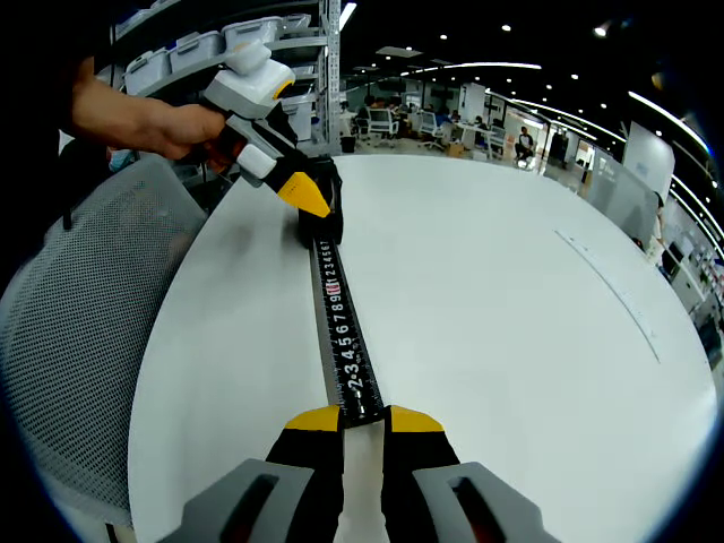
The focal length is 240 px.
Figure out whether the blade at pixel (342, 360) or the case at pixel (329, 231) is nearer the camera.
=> The blade is nearer the lens.
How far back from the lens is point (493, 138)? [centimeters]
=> The depth is 381.2 cm.
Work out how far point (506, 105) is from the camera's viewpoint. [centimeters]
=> 349.1 cm from the camera.
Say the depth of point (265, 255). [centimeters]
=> Estimated at 24.1 cm.
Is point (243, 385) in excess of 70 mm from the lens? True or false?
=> true
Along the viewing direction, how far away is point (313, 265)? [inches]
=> 8.5 in or so.
